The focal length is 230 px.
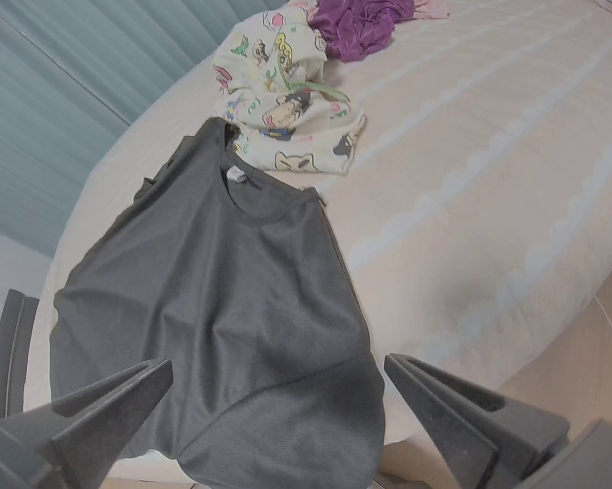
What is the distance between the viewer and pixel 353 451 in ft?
0.32

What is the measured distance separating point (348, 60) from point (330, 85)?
6.3cm

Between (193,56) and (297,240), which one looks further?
(193,56)

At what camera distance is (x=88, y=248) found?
0.41 meters

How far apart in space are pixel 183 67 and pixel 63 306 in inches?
58.46

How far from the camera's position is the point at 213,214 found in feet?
0.76

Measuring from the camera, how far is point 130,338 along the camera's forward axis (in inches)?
7.91

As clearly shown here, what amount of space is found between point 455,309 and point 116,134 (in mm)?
1881

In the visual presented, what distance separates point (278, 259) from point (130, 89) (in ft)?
5.48

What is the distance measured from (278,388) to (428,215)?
0.15 meters

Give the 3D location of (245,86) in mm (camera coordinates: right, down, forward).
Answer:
(-90, -254, 317)

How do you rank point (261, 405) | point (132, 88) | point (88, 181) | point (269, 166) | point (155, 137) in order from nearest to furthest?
1. point (261, 405)
2. point (269, 166)
3. point (155, 137)
4. point (88, 181)
5. point (132, 88)

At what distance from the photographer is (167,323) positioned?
0.19m

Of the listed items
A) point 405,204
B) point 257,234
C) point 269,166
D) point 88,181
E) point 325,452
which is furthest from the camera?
point 88,181

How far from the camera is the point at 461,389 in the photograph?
0.06 meters

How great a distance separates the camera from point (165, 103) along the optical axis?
0.73 meters

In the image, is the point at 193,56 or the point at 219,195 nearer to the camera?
the point at 219,195

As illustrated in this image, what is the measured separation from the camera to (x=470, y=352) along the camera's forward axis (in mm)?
110

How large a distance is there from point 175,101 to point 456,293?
0.93m

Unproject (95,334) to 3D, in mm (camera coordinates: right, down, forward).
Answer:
(-297, 132, 234)

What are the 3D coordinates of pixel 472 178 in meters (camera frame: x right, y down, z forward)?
(0.122, -0.047, 0.147)

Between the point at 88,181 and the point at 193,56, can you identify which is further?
the point at 193,56

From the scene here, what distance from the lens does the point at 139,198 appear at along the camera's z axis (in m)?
0.32
